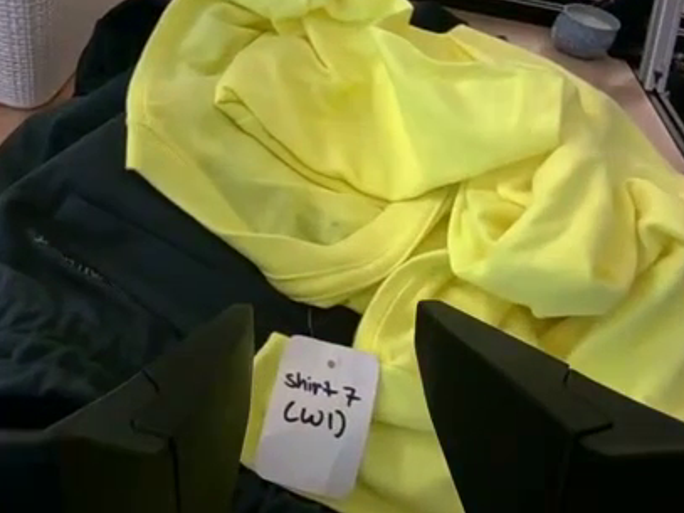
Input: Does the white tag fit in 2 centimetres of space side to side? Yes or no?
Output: No
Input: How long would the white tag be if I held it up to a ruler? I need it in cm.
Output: 5.1 centimetres
